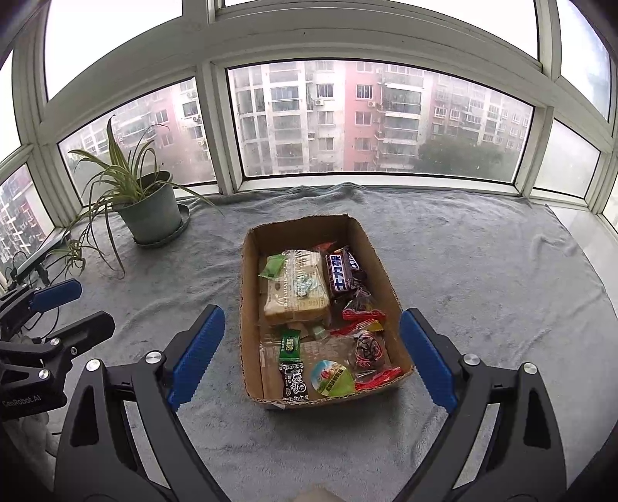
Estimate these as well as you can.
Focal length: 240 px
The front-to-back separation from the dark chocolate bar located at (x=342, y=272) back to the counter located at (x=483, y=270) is 5 centimetres.
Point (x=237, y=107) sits 45 centimetres from the camera.
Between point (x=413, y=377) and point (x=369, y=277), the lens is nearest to point (x=413, y=377).
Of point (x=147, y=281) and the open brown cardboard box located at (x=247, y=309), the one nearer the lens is the open brown cardboard box located at (x=247, y=309).
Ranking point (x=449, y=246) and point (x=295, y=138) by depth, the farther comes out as point (x=295, y=138).
